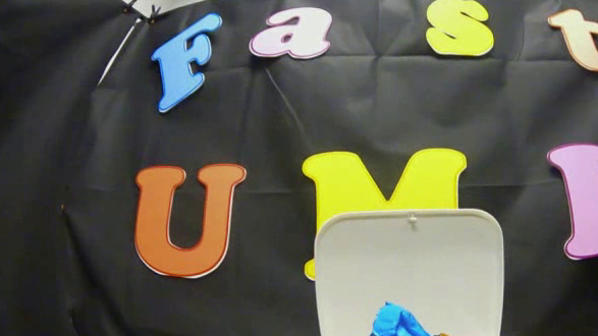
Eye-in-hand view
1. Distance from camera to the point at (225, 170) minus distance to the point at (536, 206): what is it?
Approximately 0.196 m
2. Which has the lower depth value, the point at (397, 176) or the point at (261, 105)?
The point at (397, 176)
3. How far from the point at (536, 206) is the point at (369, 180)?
Approximately 0.368 m
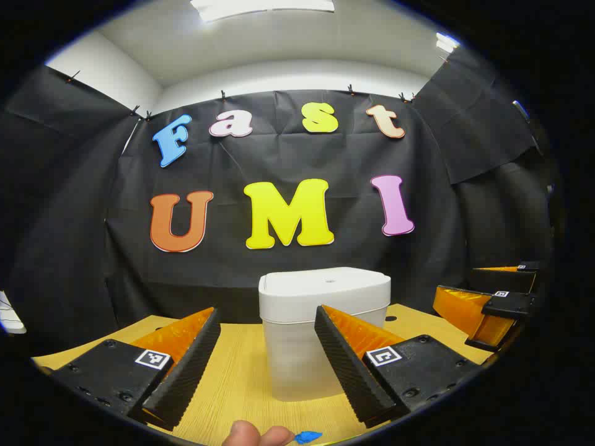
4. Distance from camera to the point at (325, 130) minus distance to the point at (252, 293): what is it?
Approximately 0.166 m
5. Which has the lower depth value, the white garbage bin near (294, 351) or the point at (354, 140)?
The white garbage bin near (294, 351)
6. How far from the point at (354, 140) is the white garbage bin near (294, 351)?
Approximately 0.960 m
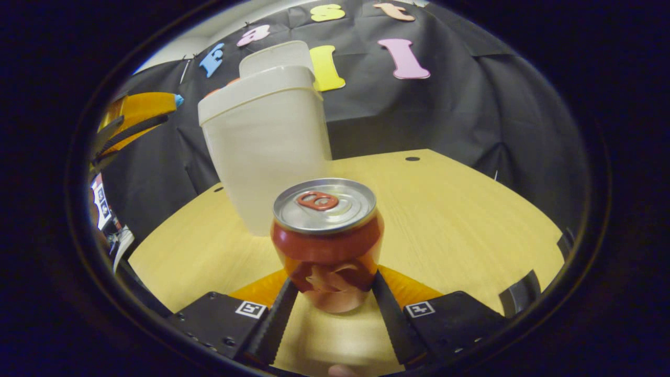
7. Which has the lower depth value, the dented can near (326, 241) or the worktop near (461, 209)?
The dented can
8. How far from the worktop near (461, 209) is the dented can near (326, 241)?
Approximately 0.295 m
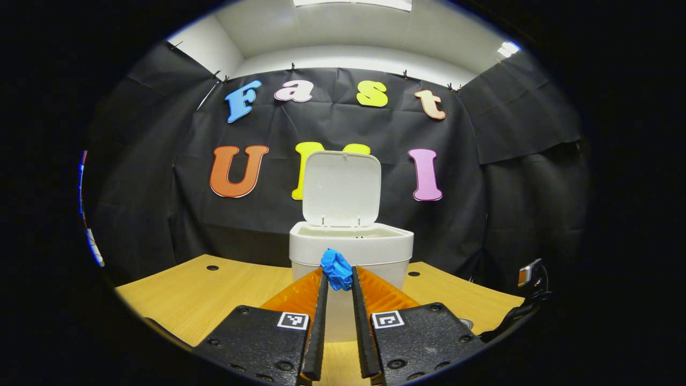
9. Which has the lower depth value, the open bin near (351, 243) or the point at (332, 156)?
The open bin near (351, 243)
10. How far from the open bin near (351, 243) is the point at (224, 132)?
Approximately 0.930 m
